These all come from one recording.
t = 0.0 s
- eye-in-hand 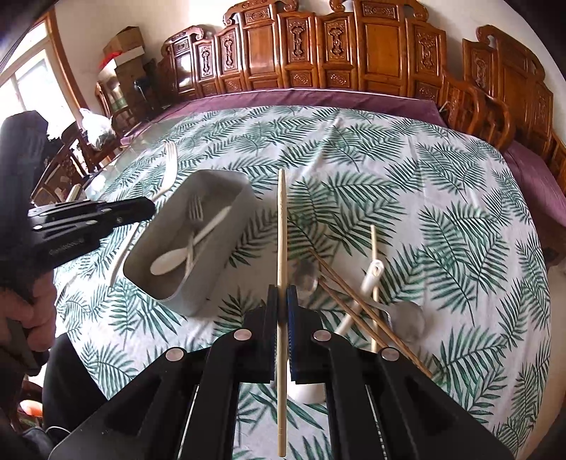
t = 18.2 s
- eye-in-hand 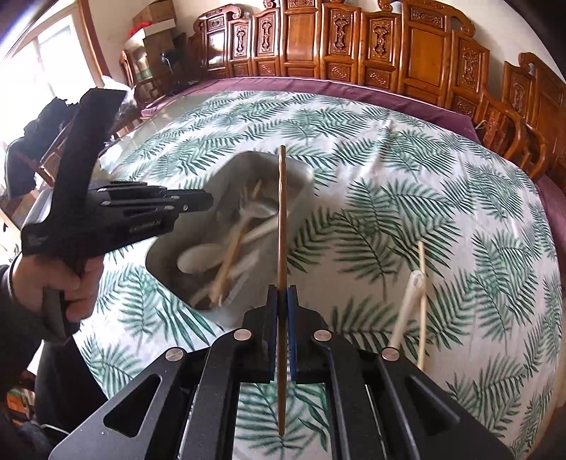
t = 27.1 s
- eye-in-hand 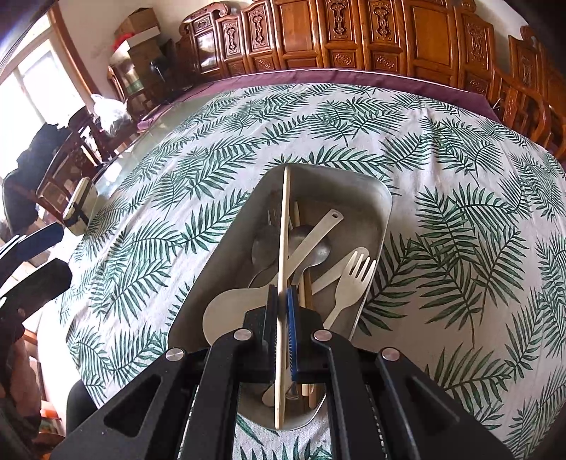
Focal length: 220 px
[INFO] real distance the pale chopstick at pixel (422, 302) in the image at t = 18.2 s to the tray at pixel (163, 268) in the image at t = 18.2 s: 0.298 meters
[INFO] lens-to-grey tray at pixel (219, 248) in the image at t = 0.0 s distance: 0.262 meters
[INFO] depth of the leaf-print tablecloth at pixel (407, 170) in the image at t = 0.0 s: 0.334 meters
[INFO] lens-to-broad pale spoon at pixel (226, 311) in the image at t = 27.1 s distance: 0.165 meters
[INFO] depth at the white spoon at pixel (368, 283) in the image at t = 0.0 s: 0.227 meters
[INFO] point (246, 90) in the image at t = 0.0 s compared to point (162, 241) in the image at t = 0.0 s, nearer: Point (162, 241) in the image at t = 0.0 s
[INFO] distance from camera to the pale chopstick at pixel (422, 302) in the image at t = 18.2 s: 0.196 meters
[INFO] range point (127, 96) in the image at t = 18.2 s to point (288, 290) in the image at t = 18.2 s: 2.006 meters
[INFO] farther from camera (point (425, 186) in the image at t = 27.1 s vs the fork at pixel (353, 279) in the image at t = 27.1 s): Point (425, 186) in the image at t = 27.1 s
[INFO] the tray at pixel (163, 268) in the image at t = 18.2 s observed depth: 0.229 meters
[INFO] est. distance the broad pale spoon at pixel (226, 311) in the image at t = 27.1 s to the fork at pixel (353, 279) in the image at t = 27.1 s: 0.110 meters
